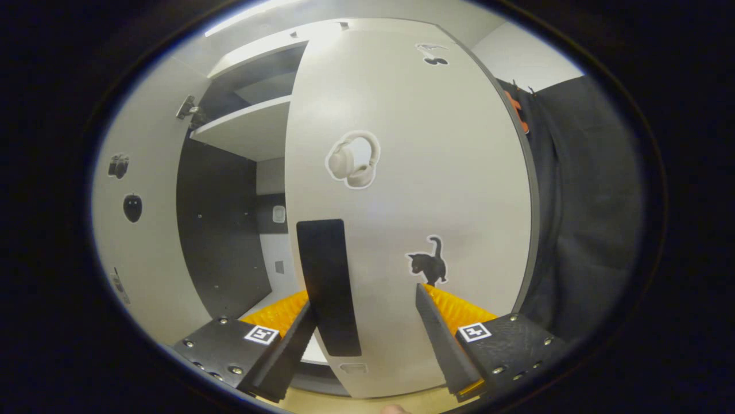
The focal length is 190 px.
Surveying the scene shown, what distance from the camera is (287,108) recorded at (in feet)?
0.605

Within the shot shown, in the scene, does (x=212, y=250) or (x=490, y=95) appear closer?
(x=490, y=95)

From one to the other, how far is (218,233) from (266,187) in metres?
0.187

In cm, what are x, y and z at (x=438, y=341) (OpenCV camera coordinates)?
(4.2, 8.7, 7.6)

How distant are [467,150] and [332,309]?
18.1 centimetres

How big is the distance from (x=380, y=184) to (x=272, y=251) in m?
0.401

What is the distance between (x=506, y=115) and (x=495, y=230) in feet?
0.487

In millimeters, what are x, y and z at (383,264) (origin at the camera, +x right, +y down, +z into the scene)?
(12, 46, 136)

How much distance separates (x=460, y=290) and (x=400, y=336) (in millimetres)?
76

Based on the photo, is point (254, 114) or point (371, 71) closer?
point (371, 71)

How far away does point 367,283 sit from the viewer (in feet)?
0.445

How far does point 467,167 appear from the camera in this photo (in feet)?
0.446

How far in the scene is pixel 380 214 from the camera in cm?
13.5

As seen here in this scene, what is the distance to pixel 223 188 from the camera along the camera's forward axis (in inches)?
11.23

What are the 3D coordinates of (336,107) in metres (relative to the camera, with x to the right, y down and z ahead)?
(-0.027, -0.099, 0.133)

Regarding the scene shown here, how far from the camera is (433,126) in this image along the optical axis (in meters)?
0.135

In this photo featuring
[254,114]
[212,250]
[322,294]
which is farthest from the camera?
[212,250]

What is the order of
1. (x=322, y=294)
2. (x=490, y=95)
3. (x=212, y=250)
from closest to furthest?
(x=322, y=294) < (x=490, y=95) < (x=212, y=250)

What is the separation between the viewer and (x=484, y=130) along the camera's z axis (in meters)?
0.136

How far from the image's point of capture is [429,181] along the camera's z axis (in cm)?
13.5

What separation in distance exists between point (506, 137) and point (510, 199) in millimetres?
75

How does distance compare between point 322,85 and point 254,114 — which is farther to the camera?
point 254,114

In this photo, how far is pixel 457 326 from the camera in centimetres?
7.5
